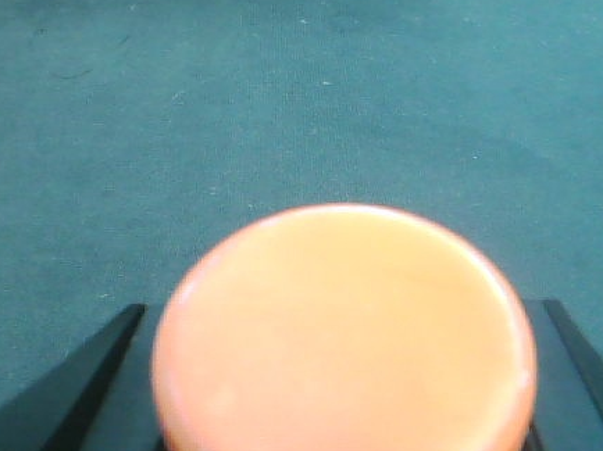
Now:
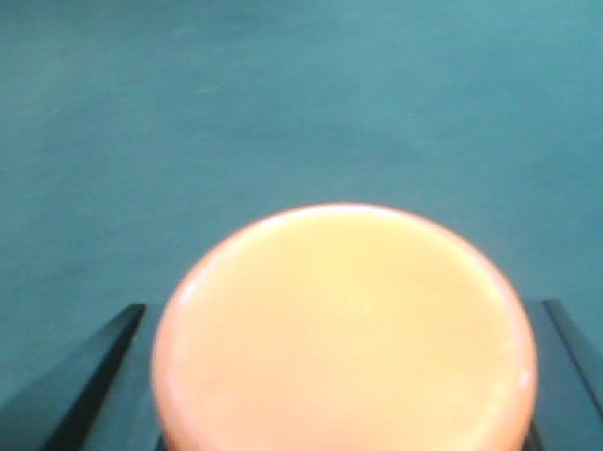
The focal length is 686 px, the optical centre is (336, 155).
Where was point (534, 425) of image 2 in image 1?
on the gripper
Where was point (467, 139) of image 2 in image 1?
[593, 153]
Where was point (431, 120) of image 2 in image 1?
[554, 130]
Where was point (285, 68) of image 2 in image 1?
[402, 67]
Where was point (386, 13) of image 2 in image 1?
[505, 17]
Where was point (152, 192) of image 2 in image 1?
[274, 181]
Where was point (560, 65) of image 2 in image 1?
out of view
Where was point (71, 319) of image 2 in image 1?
hidden
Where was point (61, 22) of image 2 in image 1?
[183, 7]
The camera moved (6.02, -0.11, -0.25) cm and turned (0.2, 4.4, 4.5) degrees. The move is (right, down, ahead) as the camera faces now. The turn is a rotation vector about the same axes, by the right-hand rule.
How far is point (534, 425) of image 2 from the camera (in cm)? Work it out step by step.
In image 1: it moves with the camera, so can't triangulate
Depth by eye ≈ 8.5 cm
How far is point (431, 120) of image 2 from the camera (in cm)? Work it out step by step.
In image 1: (554, 130)
Lens distortion: small
With the camera's turn undone = (554, 130) rotated by (-0.2, -4.4, -4.5) degrees = (495, 118)
Disparity in x = 495 − 431 = 64 px
Pixels from centre = 495 − 336 = 159 px
Depth = (focal length × move right − pixels from centre × move ahead) ÷ disparity = (686 × 6.02 − 159 × (-0.25)) ÷ 64 = (4129.72 − (-39.75)) ÷ 64 = 4169.47 ÷ 64 = 65.1 cm
